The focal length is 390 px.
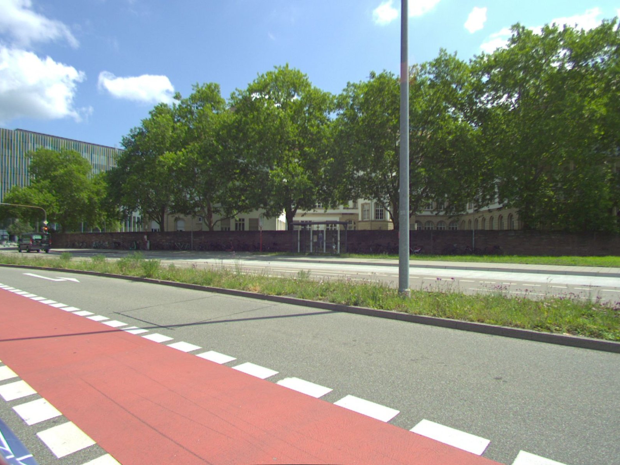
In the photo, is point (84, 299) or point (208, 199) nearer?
point (84, 299)

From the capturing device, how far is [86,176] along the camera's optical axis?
69.4 metres

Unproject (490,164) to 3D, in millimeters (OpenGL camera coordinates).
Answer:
(14607, 5368, -31789)

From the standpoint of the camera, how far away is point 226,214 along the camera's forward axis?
159ft

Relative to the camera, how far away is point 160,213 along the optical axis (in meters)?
47.3

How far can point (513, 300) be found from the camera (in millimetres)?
7179

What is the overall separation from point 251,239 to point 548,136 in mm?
27686

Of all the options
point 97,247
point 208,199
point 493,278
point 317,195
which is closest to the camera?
point 493,278

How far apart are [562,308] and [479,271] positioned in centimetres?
1249

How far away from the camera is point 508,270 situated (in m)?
17.7

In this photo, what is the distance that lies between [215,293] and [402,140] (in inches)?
222

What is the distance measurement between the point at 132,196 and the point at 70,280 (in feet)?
97.6

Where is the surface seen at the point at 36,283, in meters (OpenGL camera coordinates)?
(-8.75, -1.59, -12.11)

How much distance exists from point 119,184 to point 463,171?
3630cm

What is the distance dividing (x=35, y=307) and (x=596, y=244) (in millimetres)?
39067

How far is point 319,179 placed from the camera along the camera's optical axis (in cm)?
4398

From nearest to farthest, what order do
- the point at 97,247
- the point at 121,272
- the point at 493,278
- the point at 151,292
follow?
the point at 151,292
the point at 121,272
the point at 493,278
the point at 97,247

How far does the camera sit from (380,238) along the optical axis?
36.8 metres

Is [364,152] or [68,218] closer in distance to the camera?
[364,152]

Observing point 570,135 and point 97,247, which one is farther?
point 97,247

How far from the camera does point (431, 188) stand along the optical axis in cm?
3311

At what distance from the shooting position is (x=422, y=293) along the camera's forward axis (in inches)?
308

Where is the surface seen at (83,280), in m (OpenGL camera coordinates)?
(-7.69, -1.58, -12.88)
